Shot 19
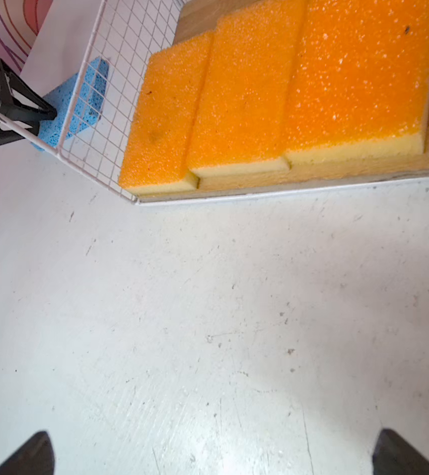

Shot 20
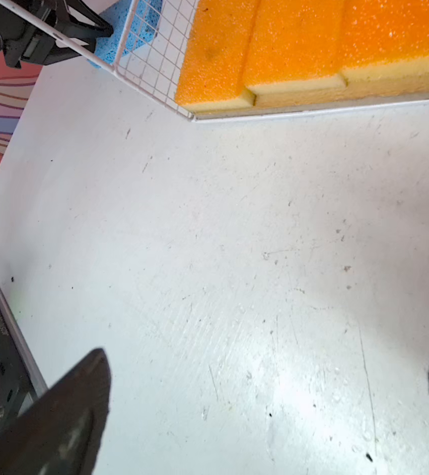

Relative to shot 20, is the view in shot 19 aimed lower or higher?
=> Higher
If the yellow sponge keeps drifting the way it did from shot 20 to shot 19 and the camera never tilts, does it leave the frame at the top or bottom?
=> Bottom
